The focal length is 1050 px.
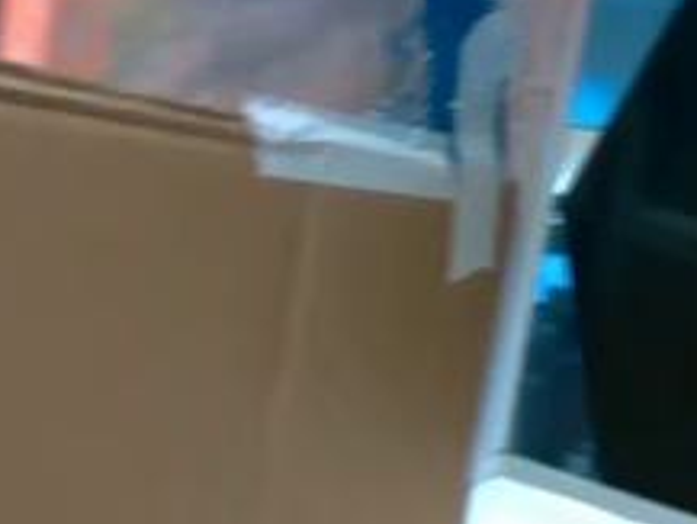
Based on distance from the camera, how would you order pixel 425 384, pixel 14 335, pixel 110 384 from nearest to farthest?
pixel 14 335 < pixel 110 384 < pixel 425 384

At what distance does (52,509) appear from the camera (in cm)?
58.6

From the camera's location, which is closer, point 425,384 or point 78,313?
point 78,313

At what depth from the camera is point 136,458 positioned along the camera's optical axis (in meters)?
0.62

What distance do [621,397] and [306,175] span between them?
32.2 cm

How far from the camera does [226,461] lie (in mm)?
666

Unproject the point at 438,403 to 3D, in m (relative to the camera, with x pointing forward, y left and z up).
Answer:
(0.808, -0.071, -0.110)

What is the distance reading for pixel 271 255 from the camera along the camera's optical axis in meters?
0.67

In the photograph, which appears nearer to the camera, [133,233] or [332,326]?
[133,233]

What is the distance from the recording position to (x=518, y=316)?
0.86 meters

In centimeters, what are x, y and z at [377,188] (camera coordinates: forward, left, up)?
(72.0, -2.2, 4.8)

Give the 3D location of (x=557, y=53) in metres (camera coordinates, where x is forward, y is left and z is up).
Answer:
(0.839, -0.168, 0.166)

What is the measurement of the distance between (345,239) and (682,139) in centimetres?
28.4

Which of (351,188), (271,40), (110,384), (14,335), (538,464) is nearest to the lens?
(14,335)

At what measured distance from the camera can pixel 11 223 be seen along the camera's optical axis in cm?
54.6

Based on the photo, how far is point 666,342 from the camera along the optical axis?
2.591 feet

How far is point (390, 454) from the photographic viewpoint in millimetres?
776

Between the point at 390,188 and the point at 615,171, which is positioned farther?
the point at 615,171

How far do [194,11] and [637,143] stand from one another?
37.7cm

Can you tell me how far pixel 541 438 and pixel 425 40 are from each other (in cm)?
34.4

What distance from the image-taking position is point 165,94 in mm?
602

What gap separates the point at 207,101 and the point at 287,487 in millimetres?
256

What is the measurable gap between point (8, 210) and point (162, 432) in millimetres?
157
